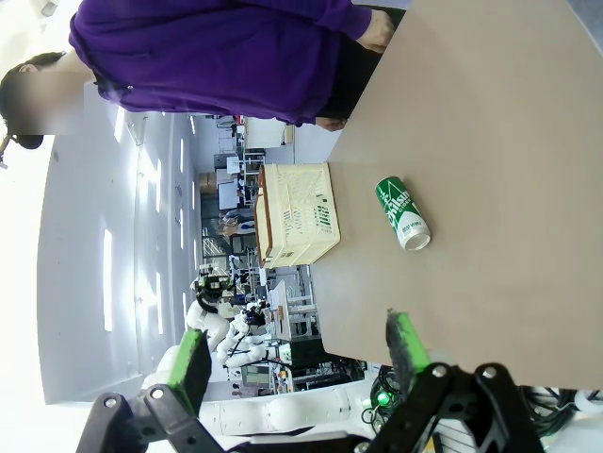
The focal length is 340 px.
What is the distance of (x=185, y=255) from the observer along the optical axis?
16.515ft

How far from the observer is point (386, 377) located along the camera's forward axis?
0.943m

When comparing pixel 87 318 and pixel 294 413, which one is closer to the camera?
pixel 294 413

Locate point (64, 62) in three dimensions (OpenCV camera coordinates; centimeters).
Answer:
(-58.0, -42.2, 61.6)

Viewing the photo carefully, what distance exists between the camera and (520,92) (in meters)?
0.297

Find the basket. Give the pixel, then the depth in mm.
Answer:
[298, 215], 957 mm

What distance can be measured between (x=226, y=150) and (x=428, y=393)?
5555 millimetres

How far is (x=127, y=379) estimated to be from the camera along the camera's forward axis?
3.236 meters

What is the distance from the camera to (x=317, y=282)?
49.49 inches

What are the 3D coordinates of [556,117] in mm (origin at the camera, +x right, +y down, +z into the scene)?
(259, -117, 256)

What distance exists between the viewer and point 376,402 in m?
0.941

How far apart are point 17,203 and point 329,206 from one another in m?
2.298

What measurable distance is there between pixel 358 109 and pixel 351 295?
0.486 meters

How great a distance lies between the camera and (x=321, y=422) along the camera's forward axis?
3.132ft

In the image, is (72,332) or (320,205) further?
(72,332)

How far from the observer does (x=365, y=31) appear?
0.650 meters

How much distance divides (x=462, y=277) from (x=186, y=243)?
197.98 inches

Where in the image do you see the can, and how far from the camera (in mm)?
[402,214], 531 mm

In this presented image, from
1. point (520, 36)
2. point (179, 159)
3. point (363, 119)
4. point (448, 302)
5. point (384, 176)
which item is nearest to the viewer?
point (520, 36)
